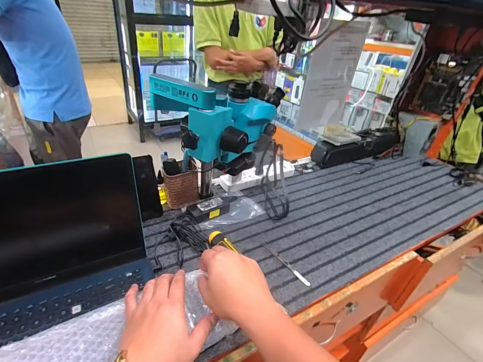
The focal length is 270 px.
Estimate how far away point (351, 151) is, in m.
0.984
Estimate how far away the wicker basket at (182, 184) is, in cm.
72.4
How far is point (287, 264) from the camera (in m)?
0.589
